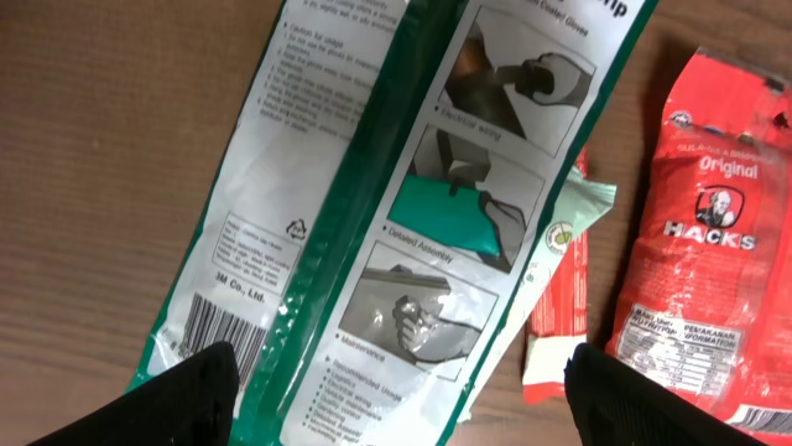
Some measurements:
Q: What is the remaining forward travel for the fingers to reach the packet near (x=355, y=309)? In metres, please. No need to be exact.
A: 0.06m
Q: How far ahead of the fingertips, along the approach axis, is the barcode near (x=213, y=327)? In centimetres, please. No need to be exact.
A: 6cm
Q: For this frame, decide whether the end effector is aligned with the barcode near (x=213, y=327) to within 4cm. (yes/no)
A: no
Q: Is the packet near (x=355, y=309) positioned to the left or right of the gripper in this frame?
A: left
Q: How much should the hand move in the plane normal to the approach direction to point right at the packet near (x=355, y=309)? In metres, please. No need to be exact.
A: left 0.02m, down 0.03m
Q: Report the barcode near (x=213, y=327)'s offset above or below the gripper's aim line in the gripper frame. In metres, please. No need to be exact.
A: down 0.04m
